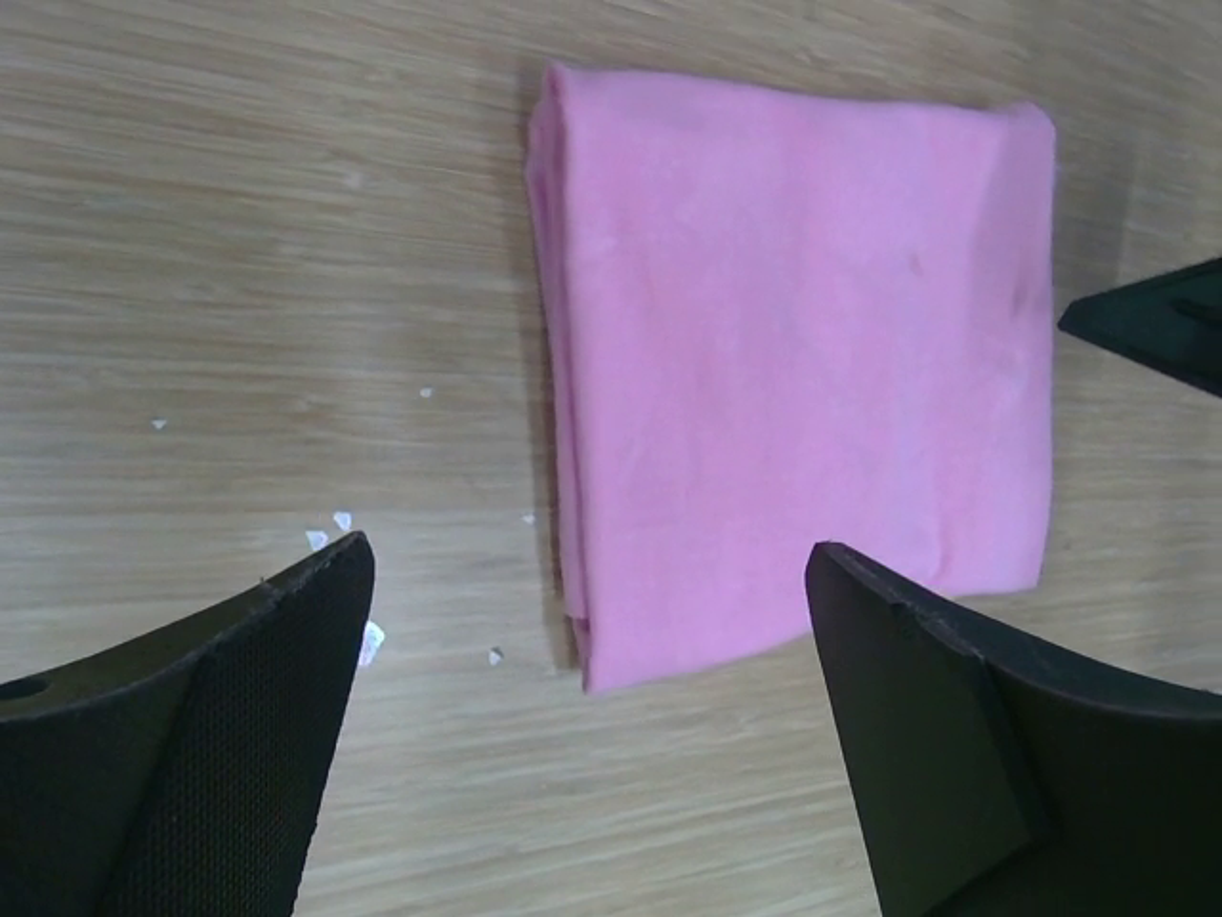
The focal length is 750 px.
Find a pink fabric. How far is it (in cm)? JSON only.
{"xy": [799, 287], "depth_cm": 27.7}
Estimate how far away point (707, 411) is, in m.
0.271
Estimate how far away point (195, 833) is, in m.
0.085
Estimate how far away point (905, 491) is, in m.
0.315
